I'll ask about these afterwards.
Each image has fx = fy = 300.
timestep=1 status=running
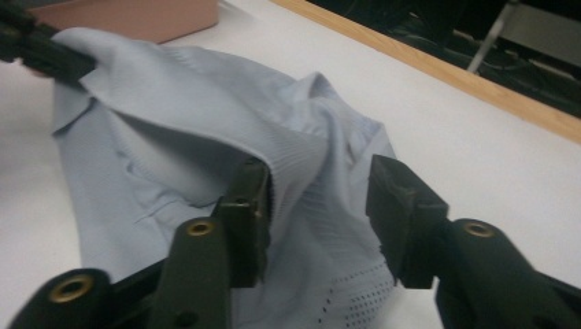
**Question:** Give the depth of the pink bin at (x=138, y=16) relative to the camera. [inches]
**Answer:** 13.4 inches.

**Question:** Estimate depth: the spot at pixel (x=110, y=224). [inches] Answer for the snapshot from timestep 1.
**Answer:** 8.1 inches.

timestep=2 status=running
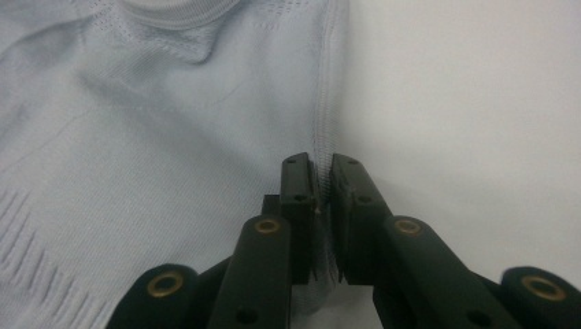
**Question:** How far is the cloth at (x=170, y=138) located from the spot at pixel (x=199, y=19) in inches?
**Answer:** 2.6 inches.

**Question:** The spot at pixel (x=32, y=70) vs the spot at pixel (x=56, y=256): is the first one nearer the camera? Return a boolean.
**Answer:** False

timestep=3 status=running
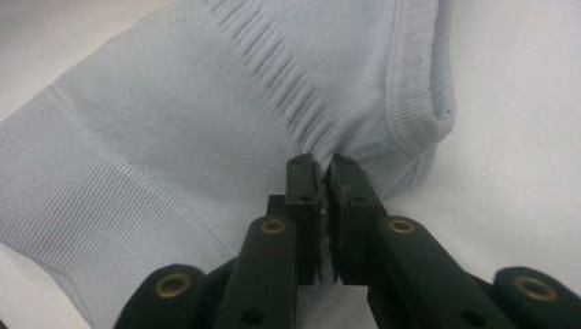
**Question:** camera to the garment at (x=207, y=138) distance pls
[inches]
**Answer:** 4.7 inches.

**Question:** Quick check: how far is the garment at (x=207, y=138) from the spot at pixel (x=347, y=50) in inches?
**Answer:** 2.5 inches.

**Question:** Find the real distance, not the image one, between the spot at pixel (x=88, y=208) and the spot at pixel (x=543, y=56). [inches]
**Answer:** 9.0 inches.

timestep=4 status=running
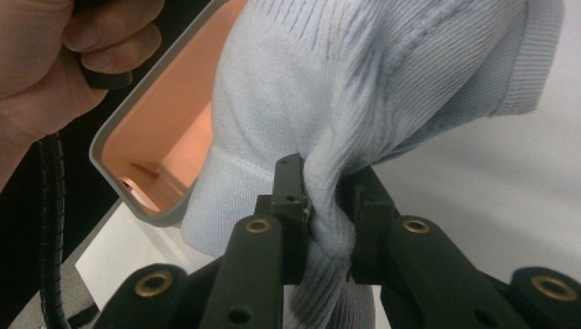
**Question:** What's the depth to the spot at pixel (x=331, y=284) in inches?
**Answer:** 3.2 inches.

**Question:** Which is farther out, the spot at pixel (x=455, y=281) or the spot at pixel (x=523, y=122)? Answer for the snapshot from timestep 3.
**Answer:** The spot at pixel (x=523, y=122).

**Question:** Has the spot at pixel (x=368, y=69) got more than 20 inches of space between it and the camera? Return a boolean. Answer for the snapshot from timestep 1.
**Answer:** False

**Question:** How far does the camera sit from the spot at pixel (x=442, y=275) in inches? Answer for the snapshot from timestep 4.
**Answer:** 2.2 inches.

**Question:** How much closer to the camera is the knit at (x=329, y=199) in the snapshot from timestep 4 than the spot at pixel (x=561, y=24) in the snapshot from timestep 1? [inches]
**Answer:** 45.8 inches.

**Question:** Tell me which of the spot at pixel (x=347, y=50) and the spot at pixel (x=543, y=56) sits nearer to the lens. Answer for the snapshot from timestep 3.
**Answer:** The spot at pixel (x=347, y=50).

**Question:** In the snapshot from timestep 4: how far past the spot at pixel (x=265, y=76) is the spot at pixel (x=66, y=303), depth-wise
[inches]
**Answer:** 44.4 inches.

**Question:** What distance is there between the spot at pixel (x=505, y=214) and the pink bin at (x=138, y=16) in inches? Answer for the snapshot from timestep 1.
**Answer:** 16.8 inches.

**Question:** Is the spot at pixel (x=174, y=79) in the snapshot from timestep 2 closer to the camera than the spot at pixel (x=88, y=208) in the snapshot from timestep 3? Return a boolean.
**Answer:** False

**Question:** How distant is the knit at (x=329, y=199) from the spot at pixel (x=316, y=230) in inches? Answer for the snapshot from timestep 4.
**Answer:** 0.4 inches.

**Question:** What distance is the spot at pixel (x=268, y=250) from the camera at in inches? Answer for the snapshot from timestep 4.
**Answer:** 2.5 inches.

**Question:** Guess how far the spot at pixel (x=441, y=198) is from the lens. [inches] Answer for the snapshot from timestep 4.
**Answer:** 9.1 inches.

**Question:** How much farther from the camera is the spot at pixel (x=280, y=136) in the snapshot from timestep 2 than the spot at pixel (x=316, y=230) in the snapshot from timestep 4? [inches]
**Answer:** 1.5 inches.

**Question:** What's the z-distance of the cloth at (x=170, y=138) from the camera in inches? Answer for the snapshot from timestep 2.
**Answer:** 5.1 inches.

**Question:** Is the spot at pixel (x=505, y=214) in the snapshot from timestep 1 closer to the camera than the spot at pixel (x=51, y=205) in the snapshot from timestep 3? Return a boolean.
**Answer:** False

